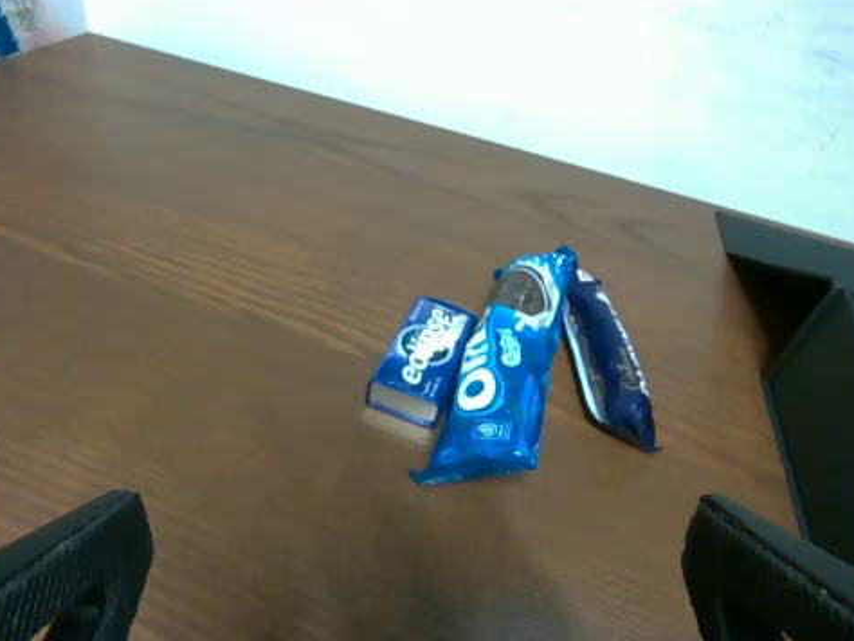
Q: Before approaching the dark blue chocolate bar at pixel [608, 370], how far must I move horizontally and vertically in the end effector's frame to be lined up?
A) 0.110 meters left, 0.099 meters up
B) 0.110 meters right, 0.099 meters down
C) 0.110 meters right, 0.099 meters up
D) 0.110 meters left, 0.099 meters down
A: B)
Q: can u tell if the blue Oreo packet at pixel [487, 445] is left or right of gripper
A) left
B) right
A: B)
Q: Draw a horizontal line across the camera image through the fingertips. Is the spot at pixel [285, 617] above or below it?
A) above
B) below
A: B)
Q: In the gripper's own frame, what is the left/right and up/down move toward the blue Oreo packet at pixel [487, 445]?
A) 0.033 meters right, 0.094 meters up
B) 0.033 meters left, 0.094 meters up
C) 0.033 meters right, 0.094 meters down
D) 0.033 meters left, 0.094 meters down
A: C)
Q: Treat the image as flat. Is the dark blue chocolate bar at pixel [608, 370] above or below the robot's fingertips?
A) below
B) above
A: B)
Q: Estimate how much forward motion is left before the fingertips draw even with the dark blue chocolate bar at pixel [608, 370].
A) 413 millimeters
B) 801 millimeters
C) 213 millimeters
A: C)
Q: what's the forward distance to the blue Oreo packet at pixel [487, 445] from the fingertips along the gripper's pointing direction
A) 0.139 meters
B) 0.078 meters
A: A)
